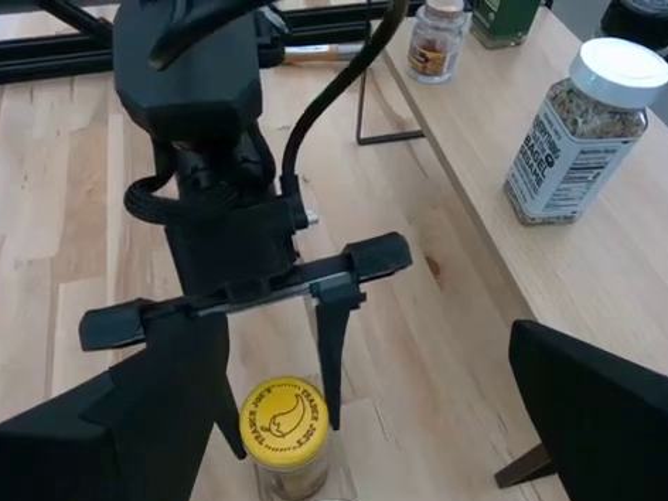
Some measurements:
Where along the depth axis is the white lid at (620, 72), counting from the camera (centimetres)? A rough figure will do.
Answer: Close to 22 centimetres.
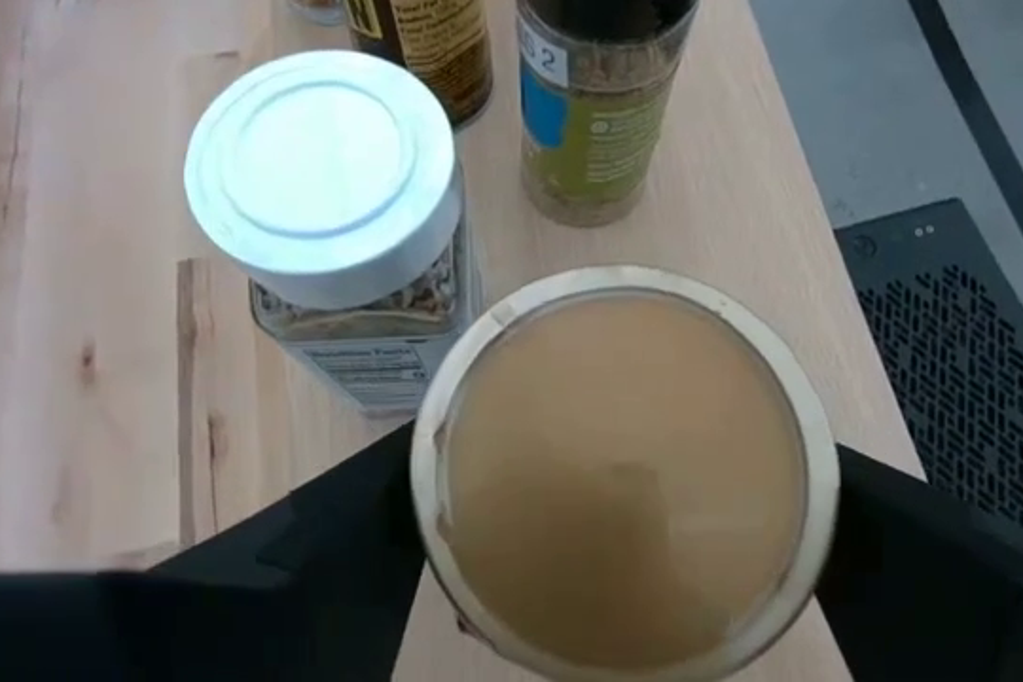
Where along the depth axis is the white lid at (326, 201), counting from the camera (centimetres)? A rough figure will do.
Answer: Close to 10 centimetres.
